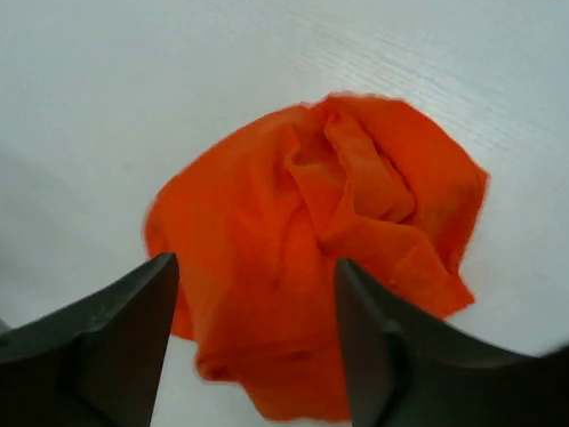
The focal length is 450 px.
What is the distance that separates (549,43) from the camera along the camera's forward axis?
34.1 centimetres

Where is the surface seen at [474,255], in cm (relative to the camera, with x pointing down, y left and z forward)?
(3.2, -14.6, 34.4)

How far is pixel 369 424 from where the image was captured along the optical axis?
9.5 centimetres

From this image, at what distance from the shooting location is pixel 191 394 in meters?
0.40

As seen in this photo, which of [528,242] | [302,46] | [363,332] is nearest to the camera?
[363,332]

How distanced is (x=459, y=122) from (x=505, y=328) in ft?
0.53

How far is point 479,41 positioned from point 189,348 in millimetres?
354

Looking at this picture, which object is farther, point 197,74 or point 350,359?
point 197,74

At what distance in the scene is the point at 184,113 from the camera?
412 mm

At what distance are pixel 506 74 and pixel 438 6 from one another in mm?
78

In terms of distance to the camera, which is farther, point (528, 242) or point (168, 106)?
point (168, 106)

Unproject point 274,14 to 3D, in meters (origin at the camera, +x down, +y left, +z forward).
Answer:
(-0.177, 0.009, 0.397)

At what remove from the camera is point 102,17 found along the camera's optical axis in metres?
0.44

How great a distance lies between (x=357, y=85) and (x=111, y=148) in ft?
0.79

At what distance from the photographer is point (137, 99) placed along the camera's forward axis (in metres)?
0.42

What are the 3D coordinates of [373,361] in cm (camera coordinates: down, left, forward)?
(3.1, -1.8, 9.3)

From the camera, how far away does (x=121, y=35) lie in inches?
17.07

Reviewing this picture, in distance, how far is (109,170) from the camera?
429mm

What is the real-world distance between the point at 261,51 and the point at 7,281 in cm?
34.8

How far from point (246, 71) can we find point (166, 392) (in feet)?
0.98

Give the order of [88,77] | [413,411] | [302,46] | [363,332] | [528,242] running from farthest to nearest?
[88,77]
[302,46]
[528,242]
[363,332]
[413,411]

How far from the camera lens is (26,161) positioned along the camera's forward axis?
1.494 feet

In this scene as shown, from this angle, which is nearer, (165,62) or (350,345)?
(350,345)
